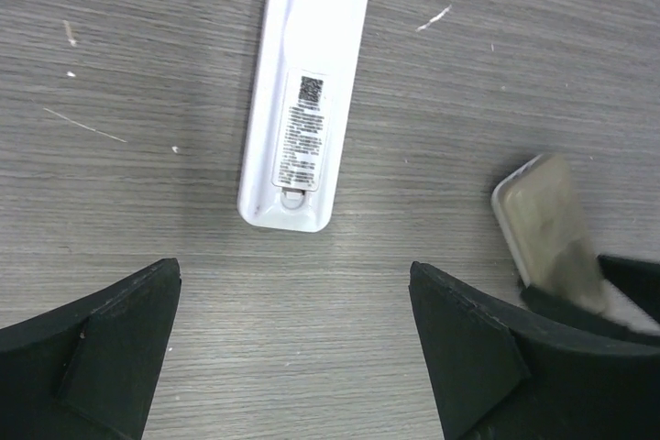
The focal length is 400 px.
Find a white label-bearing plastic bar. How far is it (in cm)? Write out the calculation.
Location: (313, 27)
Endpoints: (252, 104), (346, 118)
Apparent size = sqrt((346 - 252)^2 + (118 - 104)^2) = 95 px
Actual size ≈ 4.8 cm
Depth = focal length * actual size / apparent size = 400 * 4.8 / 95 = 20.2 cm
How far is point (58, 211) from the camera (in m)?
0.189
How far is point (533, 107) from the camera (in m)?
0.248
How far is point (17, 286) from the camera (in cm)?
19.0
